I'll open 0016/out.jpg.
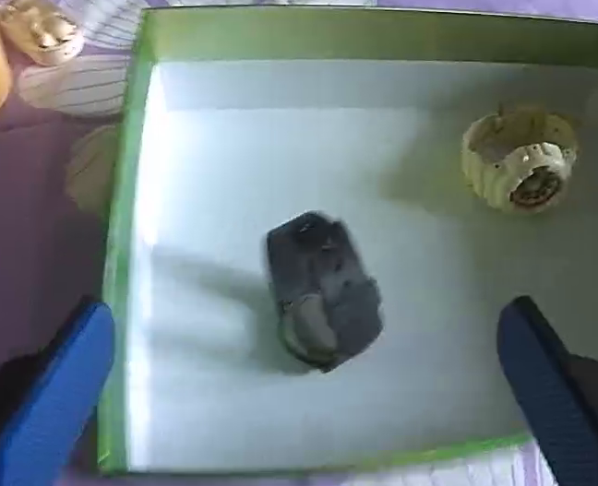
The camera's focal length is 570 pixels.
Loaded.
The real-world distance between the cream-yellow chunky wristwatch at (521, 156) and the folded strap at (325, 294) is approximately 14 centimetres.
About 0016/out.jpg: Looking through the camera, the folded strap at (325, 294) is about 20 centimetres away.
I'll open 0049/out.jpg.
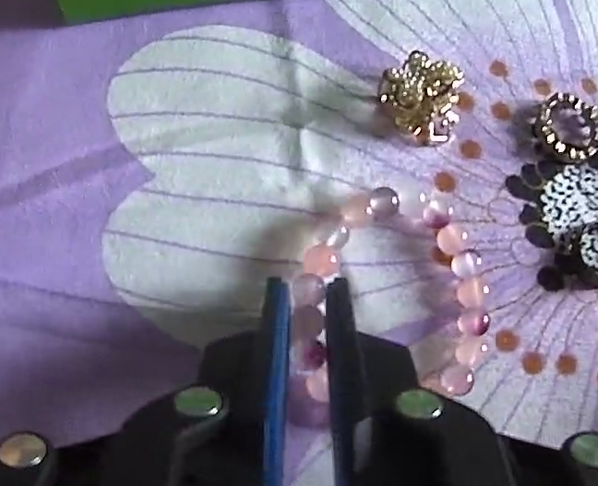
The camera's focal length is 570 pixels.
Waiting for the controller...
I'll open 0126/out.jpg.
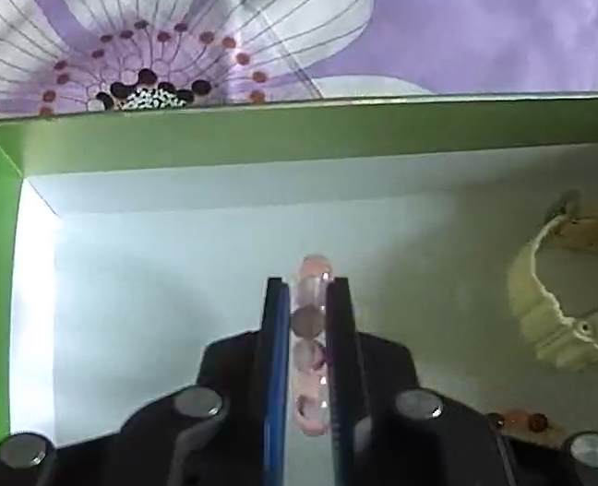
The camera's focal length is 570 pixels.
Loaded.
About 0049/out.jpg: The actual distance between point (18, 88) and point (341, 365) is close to 12 centimetres.
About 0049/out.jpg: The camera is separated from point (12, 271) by 13 centimetres.
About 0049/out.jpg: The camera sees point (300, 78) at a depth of 15 centimetres.
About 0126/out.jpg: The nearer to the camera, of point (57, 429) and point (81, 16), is point (57, 429).
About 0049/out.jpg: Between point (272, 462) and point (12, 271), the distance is 9 centimetres.
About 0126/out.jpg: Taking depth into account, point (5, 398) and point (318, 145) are 12 centimetres apart.
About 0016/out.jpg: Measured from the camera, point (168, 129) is 30 centimetres away.
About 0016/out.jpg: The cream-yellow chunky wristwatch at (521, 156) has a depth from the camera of 27 centimetres.
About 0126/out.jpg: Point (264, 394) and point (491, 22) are 24 centimetres apart.
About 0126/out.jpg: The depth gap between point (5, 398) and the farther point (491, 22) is 11 centimetres.
